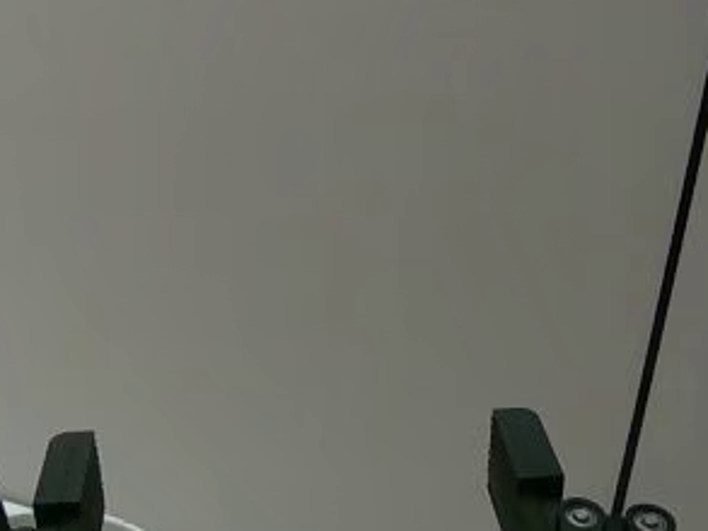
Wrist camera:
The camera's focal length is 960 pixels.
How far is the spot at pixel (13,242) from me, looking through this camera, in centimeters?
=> Roughly 44.5 centimeters.
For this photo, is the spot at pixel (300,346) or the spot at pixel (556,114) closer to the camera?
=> I'd say the spot at pixel (556,114).
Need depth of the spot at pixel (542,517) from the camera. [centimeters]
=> About 15.2 centimeters from the camera.
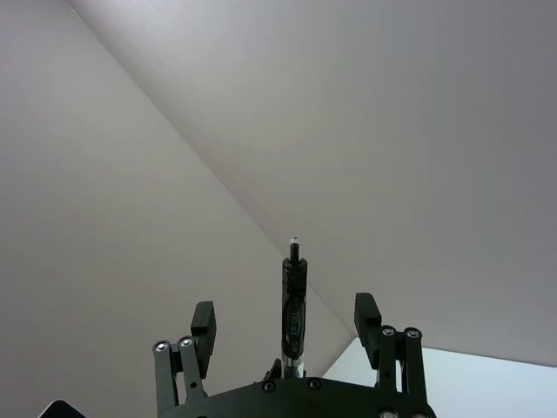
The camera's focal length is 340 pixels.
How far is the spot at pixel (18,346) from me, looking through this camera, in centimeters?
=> Roughly 65.2 centimeters.
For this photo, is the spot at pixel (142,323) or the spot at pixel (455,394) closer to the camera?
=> I'd say the spot at pixel (455,394).
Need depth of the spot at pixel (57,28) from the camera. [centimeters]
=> About 87.3 centimeters from the camera.
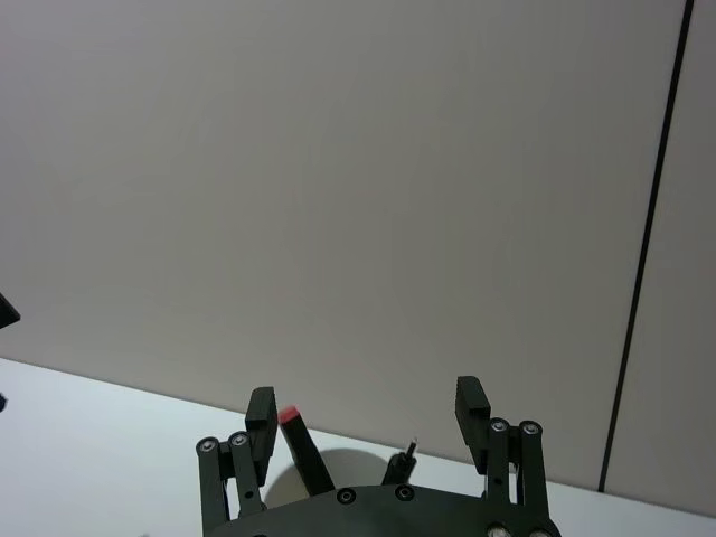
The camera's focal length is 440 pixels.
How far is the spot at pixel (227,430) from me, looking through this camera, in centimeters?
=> Roughly 47.6 centimeters.
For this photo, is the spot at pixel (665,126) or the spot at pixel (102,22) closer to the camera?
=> I'd say the spot at pixel (665,126).
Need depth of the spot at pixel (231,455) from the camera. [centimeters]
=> About 13.5 centimeters from the camera.
